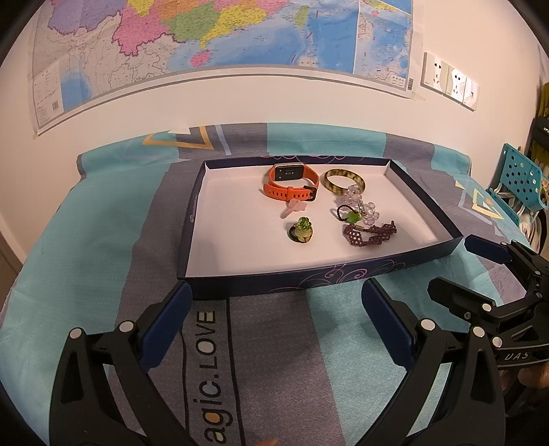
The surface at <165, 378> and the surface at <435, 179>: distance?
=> ~0.499 m
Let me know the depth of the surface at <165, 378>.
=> ~0.101 m
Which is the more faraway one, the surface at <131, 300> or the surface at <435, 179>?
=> The surface at <435, 179>
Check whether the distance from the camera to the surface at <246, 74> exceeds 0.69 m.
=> No
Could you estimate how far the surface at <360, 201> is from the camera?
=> ~0.235 m
